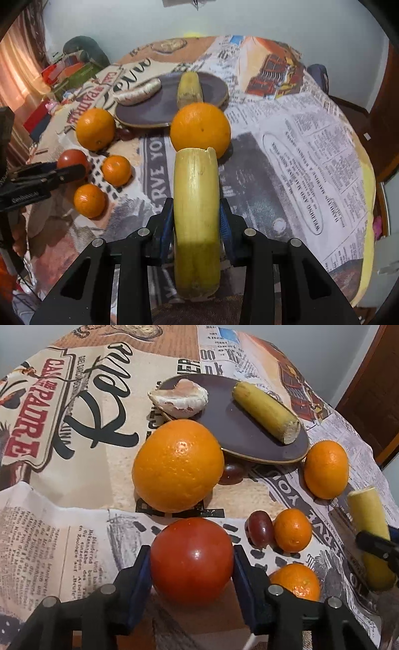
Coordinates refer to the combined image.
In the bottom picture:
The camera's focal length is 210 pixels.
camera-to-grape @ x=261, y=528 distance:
14.3 cm.
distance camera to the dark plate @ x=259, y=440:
22.0 cm.
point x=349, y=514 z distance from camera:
19.7 cm.
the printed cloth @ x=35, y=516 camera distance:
11.0 cm.
